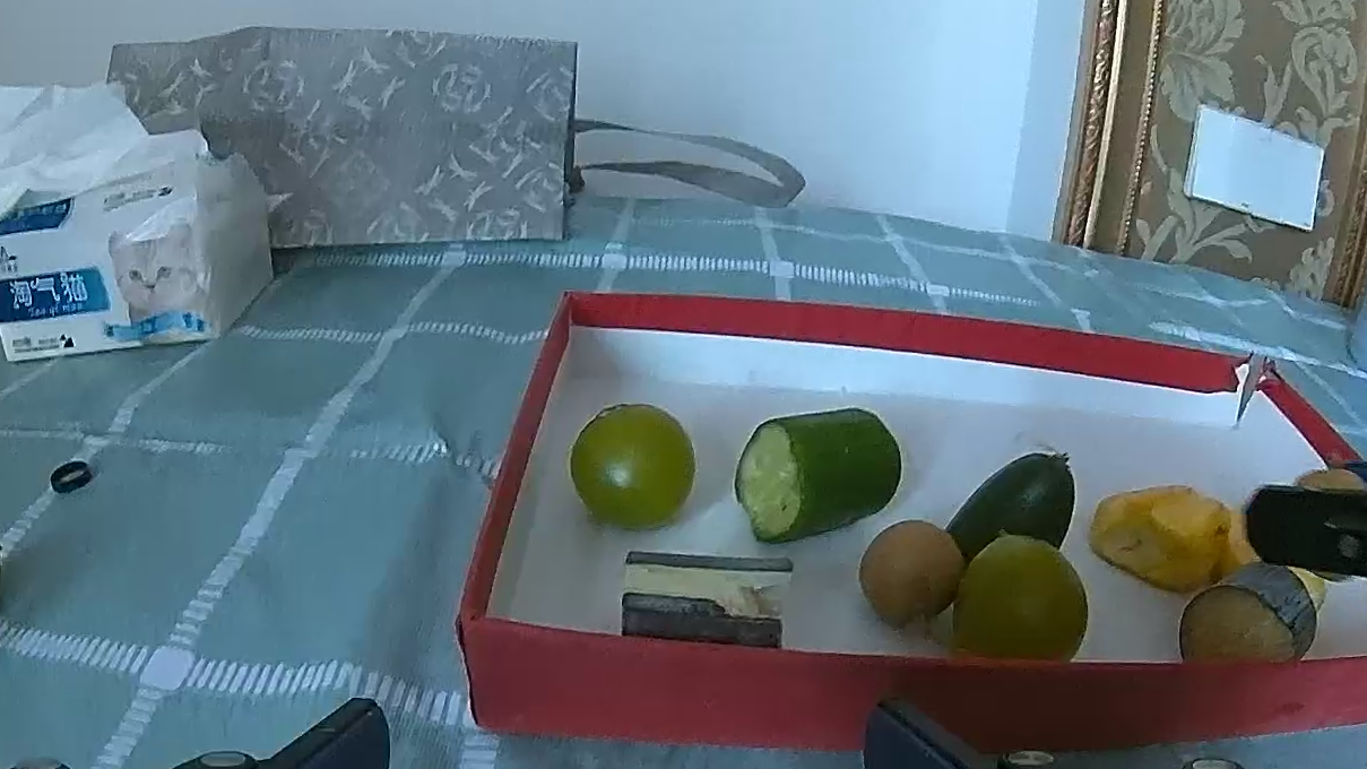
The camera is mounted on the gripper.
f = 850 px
### If the tissue box @ <149, 257> were pushed to the left in the image, would it end up nearer the photo's centre?
No.

### To grab the grey paper bag @ <369, 135>, should the gripper move toward the right or left side of the image?
Left.

### If only the left half of the picture were blacked out, would the grey paper bag @ <369, 135> be mostly blacked out too?
Yes.

